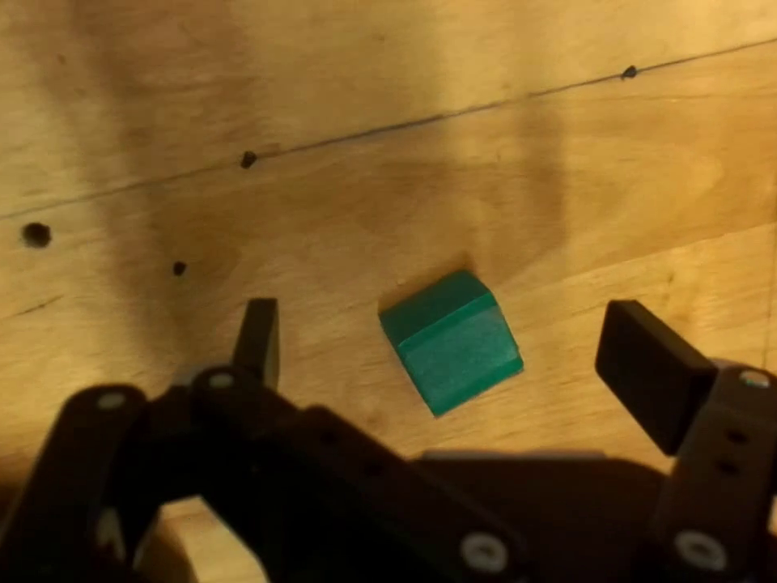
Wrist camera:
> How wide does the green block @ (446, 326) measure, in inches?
About 1.6 in.
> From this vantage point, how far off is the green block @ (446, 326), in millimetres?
225 mm.
